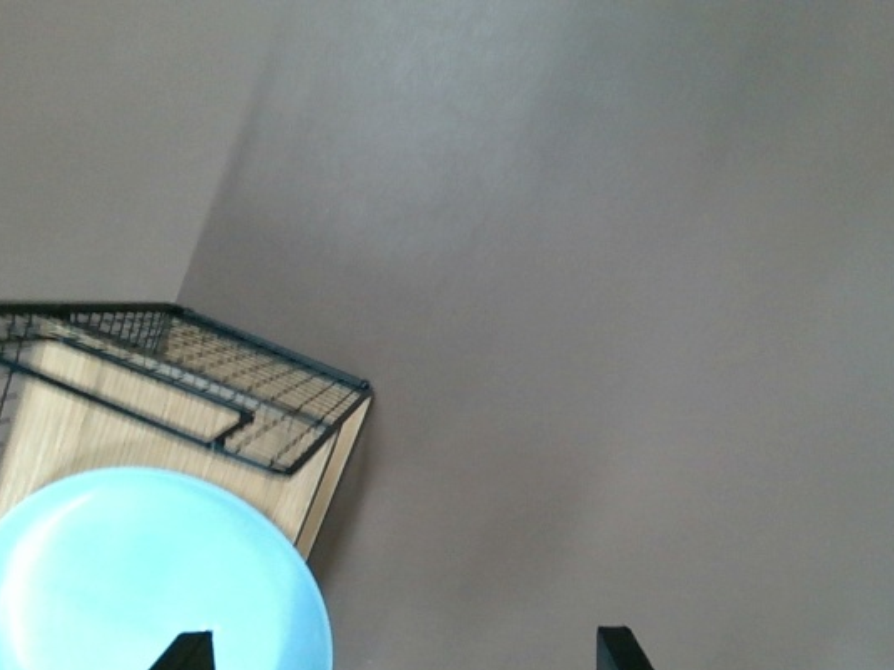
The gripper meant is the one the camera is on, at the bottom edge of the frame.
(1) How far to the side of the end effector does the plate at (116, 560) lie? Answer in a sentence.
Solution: Relative to the jaws, the side-to-side position of the plate at (116, 560) is 6.1 inches left.
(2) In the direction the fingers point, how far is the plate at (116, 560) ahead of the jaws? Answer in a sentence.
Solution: The approach-axis offset between the TCP and the plate at (116, 560) is 6.1 inches.
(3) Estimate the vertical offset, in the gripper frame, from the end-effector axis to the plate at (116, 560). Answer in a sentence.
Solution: The up/down offset of the plate at (116, 560) from the tool axis, in the tool frame, is 1.4 inches down.
